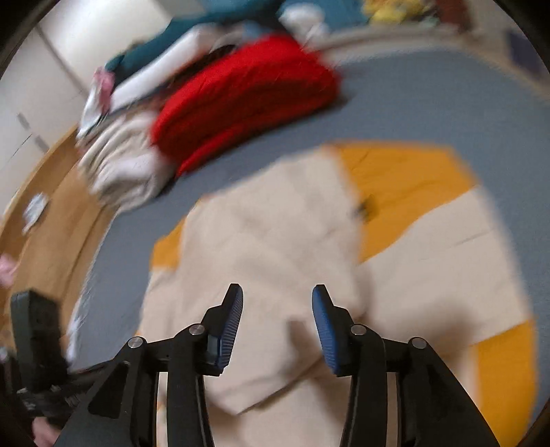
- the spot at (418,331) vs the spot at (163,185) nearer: The spot at (418,331)
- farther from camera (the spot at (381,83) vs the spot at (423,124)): The spot at (381,83)
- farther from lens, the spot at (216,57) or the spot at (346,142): The spot at (216,57)
